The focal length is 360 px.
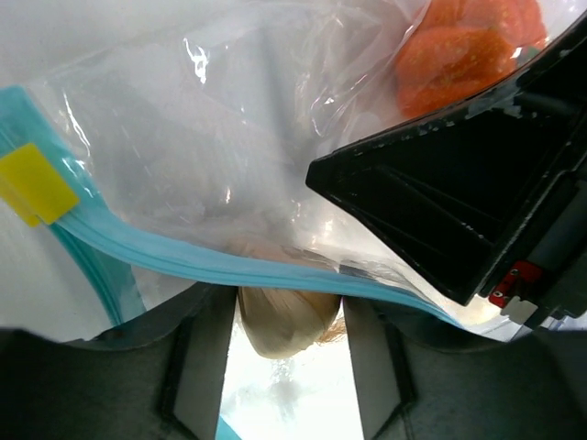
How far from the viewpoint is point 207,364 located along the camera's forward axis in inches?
3.69

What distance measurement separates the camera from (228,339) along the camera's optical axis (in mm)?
124

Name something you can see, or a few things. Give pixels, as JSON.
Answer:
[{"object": "smooth teal zip strip", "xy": [183, 261]}]

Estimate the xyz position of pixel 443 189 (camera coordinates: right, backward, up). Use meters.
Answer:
(0.050, -0.119, 0.011)

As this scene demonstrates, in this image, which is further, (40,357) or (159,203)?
(159,203)

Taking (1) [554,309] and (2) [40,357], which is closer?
(2) [40,357]

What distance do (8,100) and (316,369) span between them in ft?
0.595

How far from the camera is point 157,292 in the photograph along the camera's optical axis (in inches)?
5.32

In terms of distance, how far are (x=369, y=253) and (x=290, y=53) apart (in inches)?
4.44

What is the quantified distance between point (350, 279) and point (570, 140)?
0.225 ft

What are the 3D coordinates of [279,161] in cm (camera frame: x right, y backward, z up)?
(-0.7, -15.7, 2.7)

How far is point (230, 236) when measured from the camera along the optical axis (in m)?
0.148

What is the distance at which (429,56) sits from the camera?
0.170 m

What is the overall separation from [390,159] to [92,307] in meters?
0.116

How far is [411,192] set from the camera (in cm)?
12.7

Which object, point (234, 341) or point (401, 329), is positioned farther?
point (234, 341)

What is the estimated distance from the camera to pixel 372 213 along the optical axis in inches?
5.56

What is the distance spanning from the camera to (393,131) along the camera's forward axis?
124 millimetres
